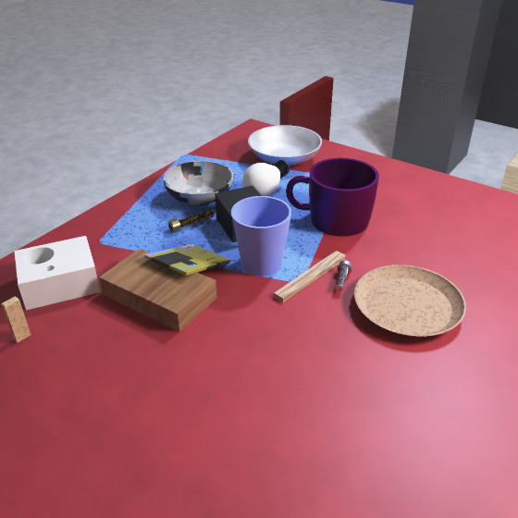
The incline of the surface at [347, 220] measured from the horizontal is 84 deg.
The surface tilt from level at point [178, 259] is 22 deg.
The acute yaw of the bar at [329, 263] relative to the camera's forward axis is 45 deg.
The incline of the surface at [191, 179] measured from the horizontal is 40 deg.
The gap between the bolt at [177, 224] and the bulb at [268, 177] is 2.6 inches.
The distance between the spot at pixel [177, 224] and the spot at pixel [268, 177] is 6.2 inches.
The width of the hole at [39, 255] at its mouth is 1.4 inches.
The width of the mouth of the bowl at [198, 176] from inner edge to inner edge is 4.0 inches.
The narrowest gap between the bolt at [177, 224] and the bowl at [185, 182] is 0.6 inches.
